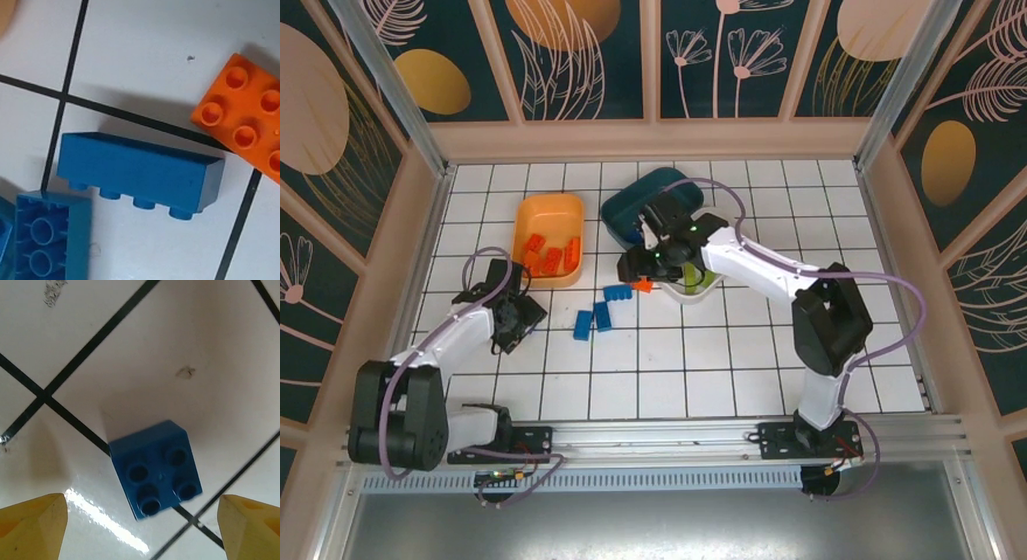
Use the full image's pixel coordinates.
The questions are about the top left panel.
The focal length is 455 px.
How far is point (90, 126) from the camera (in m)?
0.221
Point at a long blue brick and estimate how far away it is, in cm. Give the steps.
Location: (140, 175)
Opposite edges: (59, 159), (218, 192)
Apparent size = √((218 − 59)² + (192 − 159)²) = 162 px
True size ≈ 6.8 cm
Distance from the camera = focal length × true size ÷ apparent size = 455 × 6.8 ÷ 162 = 19.1 cm
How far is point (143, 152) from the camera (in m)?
0.177
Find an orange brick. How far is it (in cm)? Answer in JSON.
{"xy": [275, 148], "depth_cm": 17.3}
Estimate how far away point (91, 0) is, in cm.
21.2
